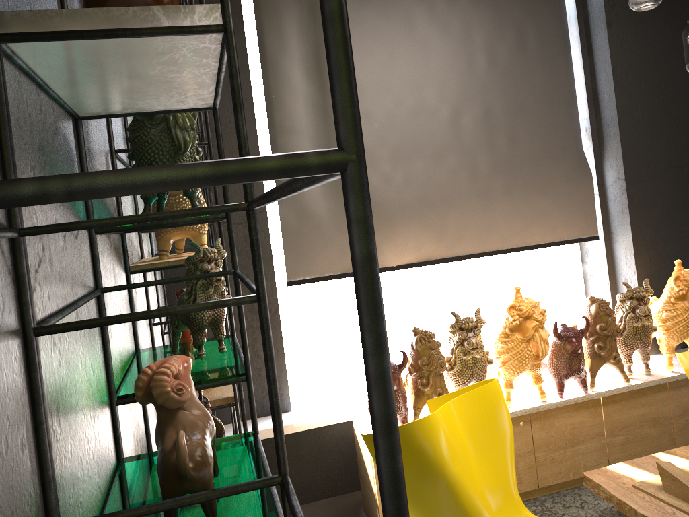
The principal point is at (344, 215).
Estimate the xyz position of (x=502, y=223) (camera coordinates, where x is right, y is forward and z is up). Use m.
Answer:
(1.04, 3.92, -0.06)

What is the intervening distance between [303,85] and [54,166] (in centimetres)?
282

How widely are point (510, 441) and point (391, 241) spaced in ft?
4.88

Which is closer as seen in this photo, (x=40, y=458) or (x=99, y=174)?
(x=99, y=174)

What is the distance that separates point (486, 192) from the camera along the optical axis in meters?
3.89

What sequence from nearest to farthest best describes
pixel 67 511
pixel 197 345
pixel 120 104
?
pixel 67 511
pixel 120 104
pixel 197 345

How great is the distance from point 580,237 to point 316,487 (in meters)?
2.37

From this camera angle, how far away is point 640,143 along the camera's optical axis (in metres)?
3.94

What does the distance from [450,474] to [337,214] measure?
1781 millimetres

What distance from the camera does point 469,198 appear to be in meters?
3.86

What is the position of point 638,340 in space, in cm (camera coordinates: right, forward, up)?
(170, 345, -72)

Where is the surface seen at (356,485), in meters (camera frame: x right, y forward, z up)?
(0.07, 3.64, -1.65)

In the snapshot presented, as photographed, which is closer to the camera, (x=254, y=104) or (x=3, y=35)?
(x=3, y=35)

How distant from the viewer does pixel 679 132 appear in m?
4.02

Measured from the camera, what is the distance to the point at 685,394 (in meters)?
3.51

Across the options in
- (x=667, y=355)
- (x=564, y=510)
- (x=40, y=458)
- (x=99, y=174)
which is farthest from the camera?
(x=667, y=355)

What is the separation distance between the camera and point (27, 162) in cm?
77

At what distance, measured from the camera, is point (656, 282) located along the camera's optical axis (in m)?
3.94

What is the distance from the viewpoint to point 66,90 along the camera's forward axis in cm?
94

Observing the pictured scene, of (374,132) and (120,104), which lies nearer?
(120,104)

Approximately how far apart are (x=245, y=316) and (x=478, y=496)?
1698mm

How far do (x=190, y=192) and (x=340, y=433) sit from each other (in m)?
2.67

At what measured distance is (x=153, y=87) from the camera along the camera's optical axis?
0.99 m
